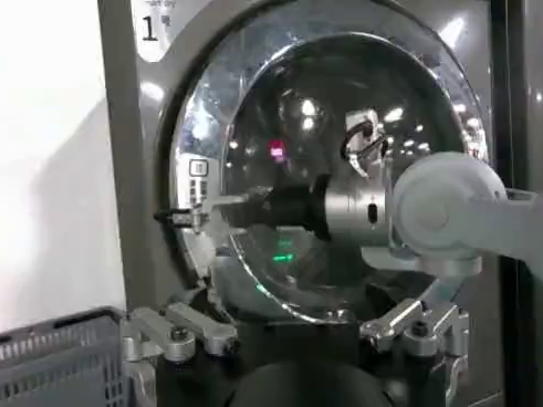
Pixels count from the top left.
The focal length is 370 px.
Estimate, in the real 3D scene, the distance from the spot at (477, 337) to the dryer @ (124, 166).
67.9 cm

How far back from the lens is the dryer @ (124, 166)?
48.7 cm

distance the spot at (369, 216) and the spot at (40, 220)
110.0 cm

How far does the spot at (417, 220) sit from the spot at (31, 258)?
115.0 cm

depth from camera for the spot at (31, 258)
108.6 cm

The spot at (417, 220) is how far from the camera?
32.5 cm

